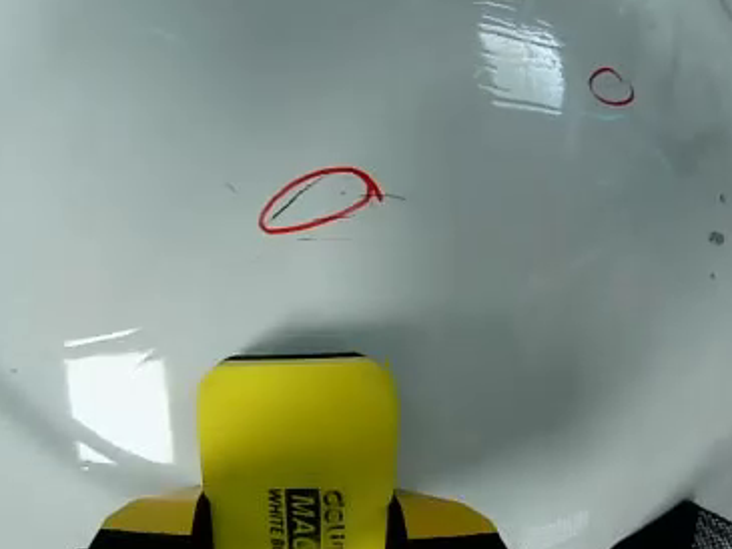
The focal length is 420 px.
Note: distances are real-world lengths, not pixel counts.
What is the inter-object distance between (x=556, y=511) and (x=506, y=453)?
0.140 ft

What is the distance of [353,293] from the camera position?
136 mm

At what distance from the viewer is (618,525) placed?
150 millimetres

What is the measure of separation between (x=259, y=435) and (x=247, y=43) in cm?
13.5

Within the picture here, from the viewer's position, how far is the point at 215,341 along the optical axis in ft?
0.419

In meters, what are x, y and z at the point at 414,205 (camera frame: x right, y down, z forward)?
(0.017, -0.023, 0.142)

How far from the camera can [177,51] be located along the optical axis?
133mm

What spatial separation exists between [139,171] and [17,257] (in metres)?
0.059

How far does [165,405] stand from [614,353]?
173 mm

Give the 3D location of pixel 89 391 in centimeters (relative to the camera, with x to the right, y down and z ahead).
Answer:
(-9.4, 3.9, 11.9)

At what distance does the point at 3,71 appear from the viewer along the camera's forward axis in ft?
0.392

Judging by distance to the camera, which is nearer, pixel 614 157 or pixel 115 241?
pixel 115 241

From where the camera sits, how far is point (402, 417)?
13.6 cm

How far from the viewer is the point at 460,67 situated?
0.150m

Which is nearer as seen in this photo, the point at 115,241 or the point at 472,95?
the point at 115,241

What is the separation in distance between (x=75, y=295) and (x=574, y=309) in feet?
0.601

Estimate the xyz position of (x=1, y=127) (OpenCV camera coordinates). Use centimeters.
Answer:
(-14.6, -6.7, 11.8)

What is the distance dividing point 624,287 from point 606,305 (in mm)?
14

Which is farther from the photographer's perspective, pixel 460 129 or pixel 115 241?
pixel 460 129

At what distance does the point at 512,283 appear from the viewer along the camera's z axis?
0.146 m

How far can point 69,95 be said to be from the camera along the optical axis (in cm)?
12.5
